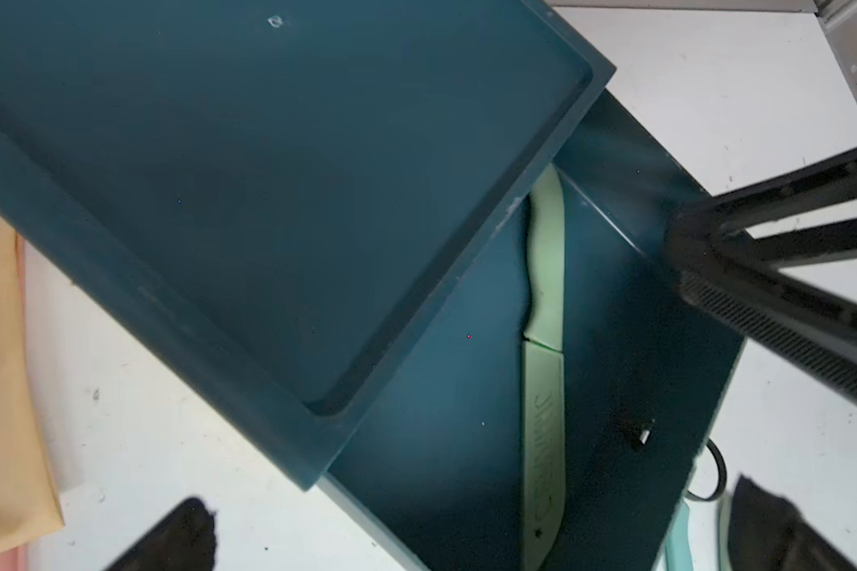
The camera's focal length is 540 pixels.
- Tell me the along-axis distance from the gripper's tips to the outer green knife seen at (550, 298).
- 0.147 m
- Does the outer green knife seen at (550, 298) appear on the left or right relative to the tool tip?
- right
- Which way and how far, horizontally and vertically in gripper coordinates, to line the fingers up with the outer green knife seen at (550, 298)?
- right by 0.036 m, down by 0.061 m
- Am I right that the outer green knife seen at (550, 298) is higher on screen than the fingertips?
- yes
